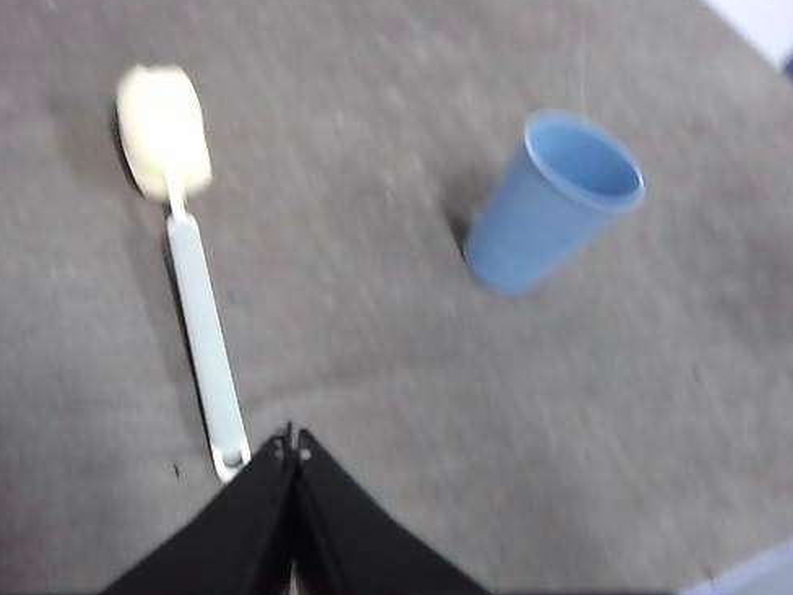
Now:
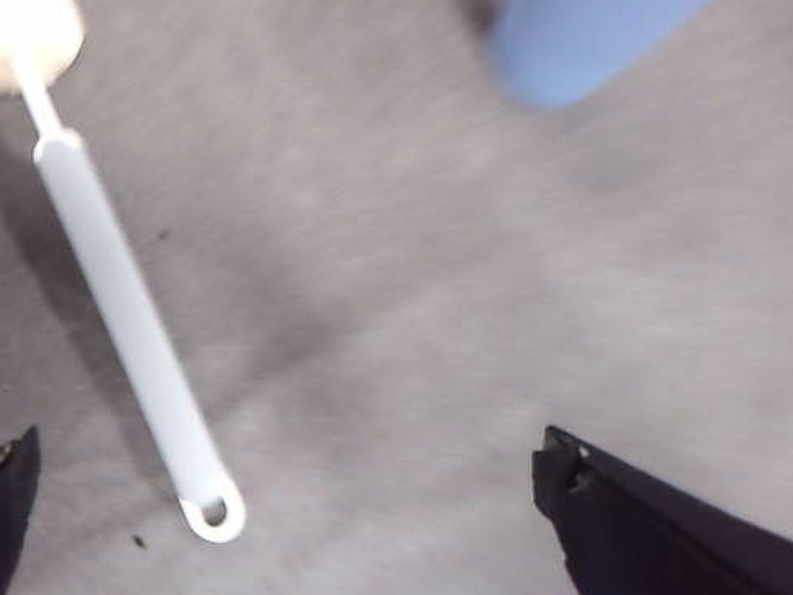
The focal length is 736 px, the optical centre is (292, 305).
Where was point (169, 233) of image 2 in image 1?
[236, 296]
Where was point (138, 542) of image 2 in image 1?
[176, 469]
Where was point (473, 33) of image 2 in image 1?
[455, 236]
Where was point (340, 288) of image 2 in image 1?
[341, 357]
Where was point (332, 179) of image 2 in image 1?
[347, 294]
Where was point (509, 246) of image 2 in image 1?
[461, 362]
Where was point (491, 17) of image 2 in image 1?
[465, 232]
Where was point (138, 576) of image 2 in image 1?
[170, 492]
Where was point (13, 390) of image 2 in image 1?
[114, 360]
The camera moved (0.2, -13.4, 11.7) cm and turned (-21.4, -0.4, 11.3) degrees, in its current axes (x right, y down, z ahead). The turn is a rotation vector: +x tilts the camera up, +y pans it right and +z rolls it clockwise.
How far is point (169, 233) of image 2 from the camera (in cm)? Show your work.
Same point in image 1: (236, 296)
Lens distortion: small
Without the rotation = (236, 296) rotated by (21.4, 0.4, -11.3) degrees = (208, 20)
Parallax in y = 20 - 233 = -213 px
Pixels from centre = 20 - 305 = -285 px
Depth = (focal length × move down - pixels from centre × move ahead) / parallax = (736 × (-13.4) - (-285) × 11.7) / (-213) = (-9862.4 - (-3334.5)) / (-213) = -6527.9 / (-213) = 30.6 cm
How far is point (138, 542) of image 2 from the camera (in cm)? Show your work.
Same point in image 1: (176, 469)
Lens distortion: small
Without the rotation = (176, 469) rotated by (21.4, 0.4, -11.3) degrees = (190, 211)
Parallax in y = 211 - 542 = -331 px
Pixels from centre = 211 - 305 = -94 px
Depth = (focal length × move down - pixels from centre × move ahead) / parallax = (736 × (-13.4) - (-94) × 11.7) / (-331) = (-9862.4 - (-1099.8)) / (-331) = -8762.6 / (-331) = 26.5 cm
